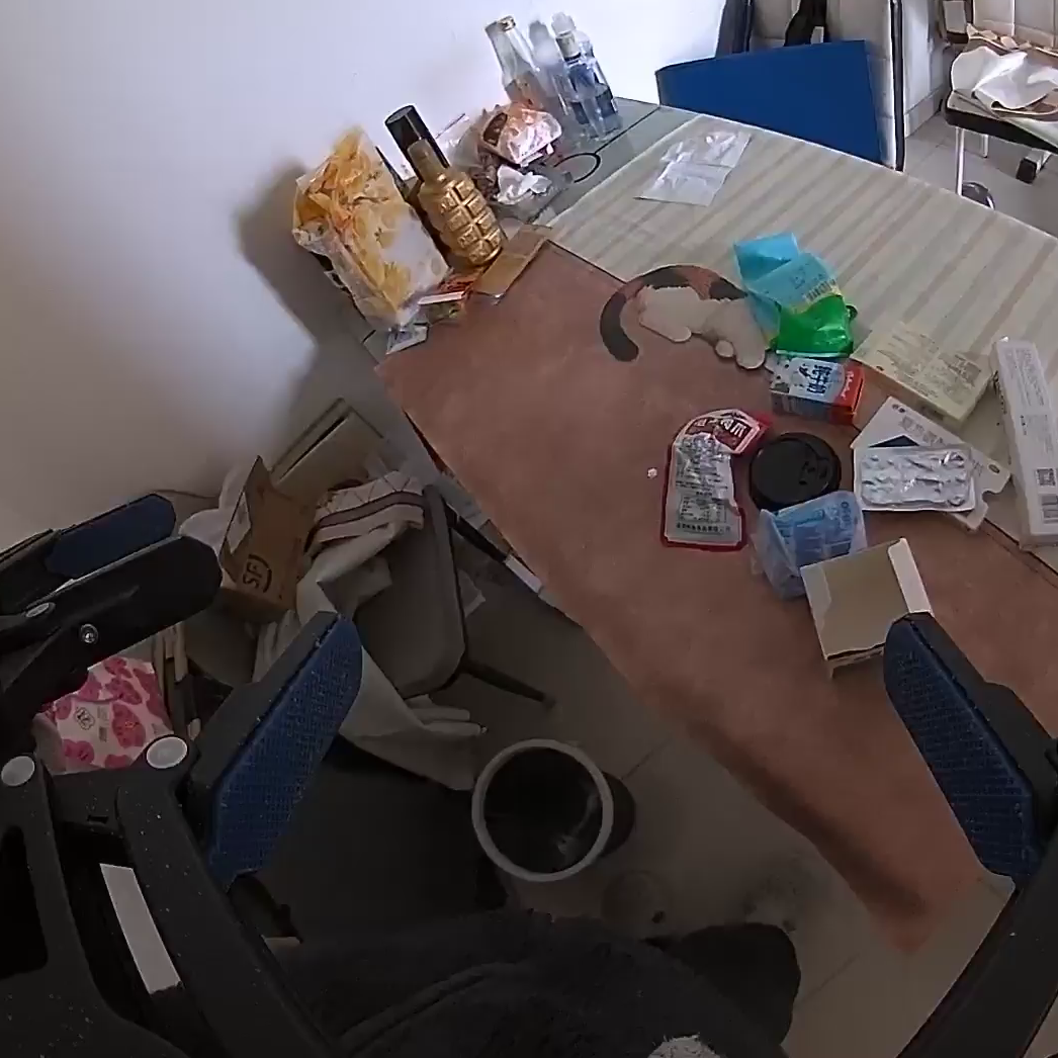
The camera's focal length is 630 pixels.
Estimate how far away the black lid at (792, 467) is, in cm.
59.5
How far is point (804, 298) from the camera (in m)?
0.63
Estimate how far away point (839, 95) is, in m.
1.11
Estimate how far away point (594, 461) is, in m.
0.66
